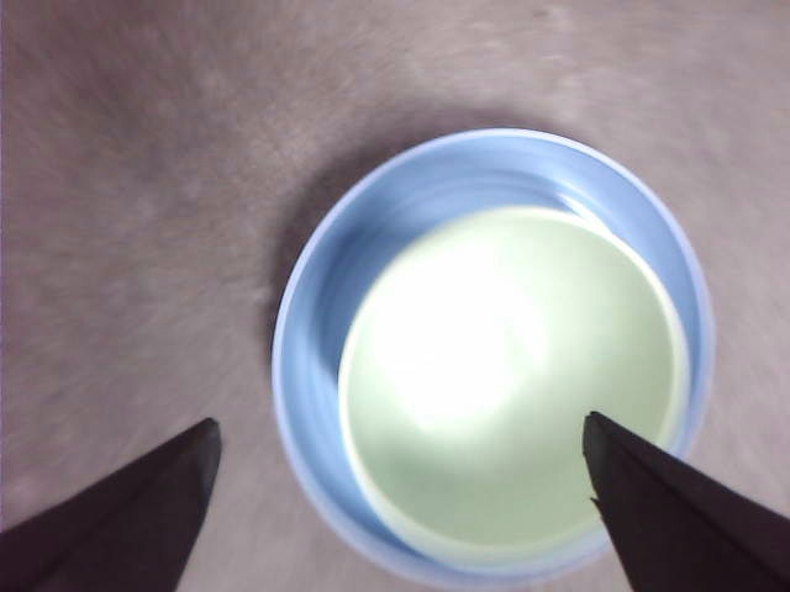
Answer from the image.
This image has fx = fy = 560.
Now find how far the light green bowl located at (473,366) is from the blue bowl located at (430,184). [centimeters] 8.8 centimetres
